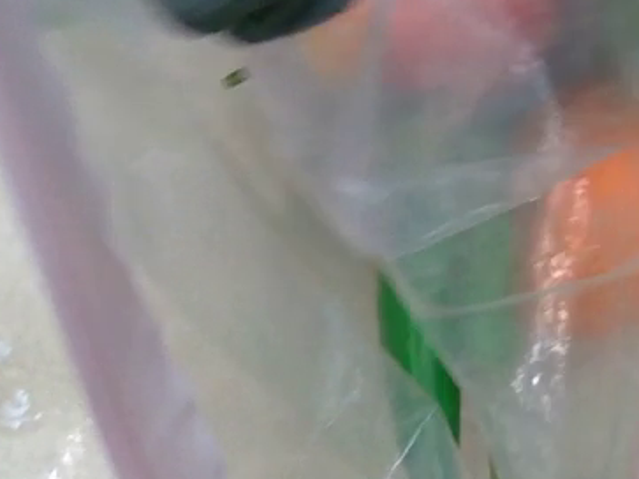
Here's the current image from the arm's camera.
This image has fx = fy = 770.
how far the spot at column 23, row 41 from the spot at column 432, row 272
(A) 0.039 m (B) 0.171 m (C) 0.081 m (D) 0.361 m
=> (B) 0.171 m
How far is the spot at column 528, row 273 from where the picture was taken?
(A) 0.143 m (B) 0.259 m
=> (B) 0.259 m
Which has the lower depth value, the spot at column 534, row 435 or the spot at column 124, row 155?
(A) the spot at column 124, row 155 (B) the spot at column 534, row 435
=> (B) the spot at column 534, row 435
